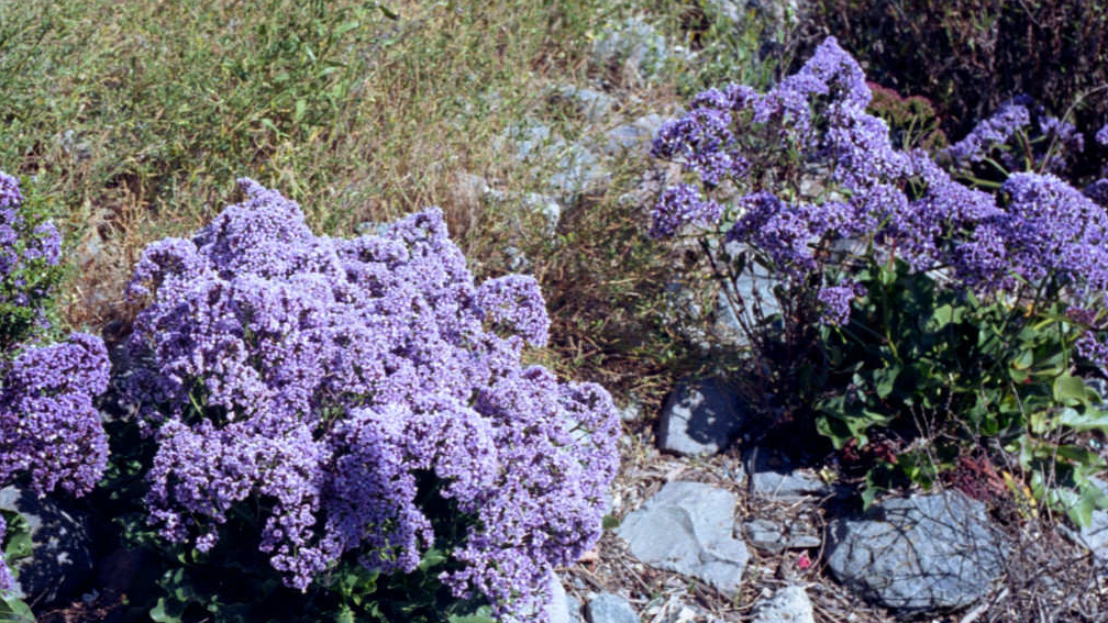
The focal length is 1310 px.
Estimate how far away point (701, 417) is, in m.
5.105
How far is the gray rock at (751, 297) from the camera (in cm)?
537.1
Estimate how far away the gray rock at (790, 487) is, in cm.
494.1
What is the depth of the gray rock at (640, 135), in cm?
619.5
